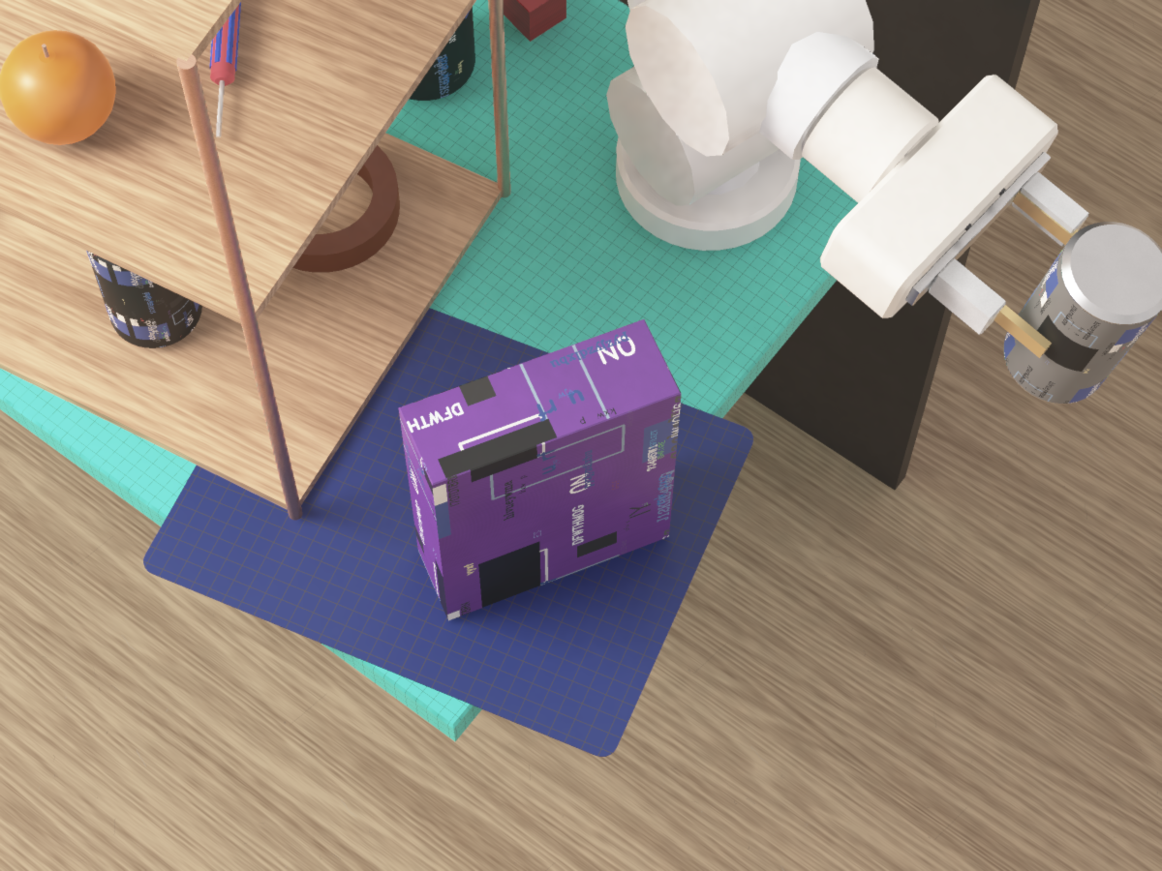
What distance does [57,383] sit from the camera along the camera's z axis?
1675 millimetres

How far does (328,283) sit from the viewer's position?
171.4 centimetres

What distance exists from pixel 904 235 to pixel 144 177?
0.467 metres

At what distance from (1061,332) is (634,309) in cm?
42.4

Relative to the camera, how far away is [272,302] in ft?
5.598

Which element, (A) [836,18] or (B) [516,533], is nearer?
(A) [836,18]

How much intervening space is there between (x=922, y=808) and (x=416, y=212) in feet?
2.932

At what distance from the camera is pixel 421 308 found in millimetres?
1705

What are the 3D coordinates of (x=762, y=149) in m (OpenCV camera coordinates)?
(0.129, -0.203, 1.669)

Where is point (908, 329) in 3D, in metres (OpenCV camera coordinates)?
(0.306, -0.099, 2.195)

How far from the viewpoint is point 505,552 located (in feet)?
5.056

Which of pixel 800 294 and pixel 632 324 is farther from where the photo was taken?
pixel 800 294

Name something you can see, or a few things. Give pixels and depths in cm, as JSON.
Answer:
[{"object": "box", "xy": [542, 467], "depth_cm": 145.5}]

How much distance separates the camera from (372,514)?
5.372 feet

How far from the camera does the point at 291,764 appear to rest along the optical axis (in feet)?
7.602

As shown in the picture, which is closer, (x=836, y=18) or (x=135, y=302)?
(x=836, y=18)

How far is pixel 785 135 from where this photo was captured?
55.81 inches

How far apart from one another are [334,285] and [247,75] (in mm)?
260
